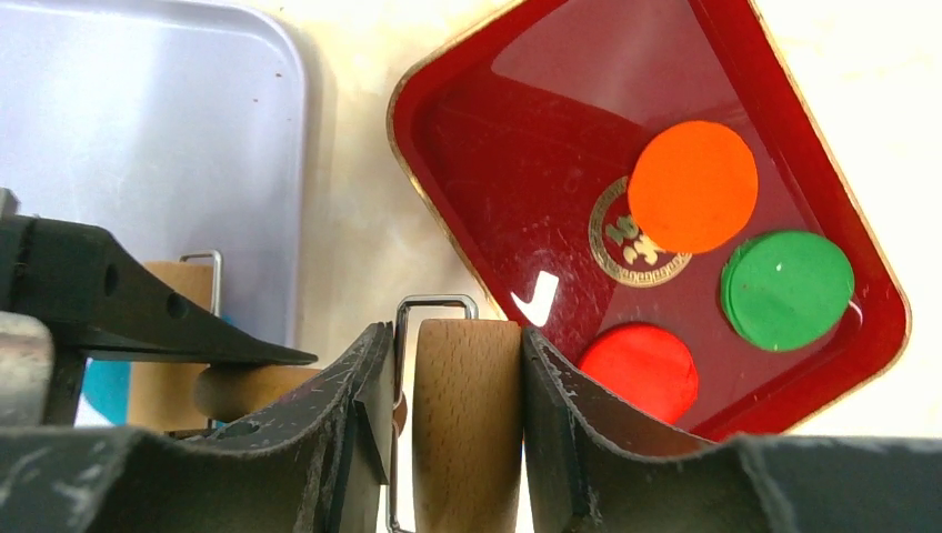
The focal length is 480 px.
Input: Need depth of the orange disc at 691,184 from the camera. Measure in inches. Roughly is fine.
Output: 9
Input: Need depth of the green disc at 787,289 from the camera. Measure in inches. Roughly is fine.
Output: 9
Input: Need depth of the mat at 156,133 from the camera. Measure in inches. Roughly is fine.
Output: 9
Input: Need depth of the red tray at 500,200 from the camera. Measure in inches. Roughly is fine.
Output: 9
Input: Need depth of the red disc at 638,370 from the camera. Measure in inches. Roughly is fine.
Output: 9
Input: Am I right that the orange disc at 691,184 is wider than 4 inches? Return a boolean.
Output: false
